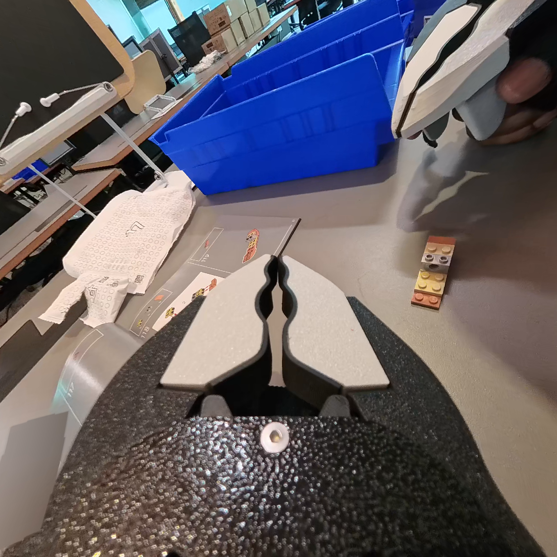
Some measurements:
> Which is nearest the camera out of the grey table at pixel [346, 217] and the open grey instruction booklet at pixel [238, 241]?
grey table
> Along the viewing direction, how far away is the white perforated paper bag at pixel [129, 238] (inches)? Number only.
13.5
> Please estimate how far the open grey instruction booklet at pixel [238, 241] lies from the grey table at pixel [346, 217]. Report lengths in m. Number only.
0.124
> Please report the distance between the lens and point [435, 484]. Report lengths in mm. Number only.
43
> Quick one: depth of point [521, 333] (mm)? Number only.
129
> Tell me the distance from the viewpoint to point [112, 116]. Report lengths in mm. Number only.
1903
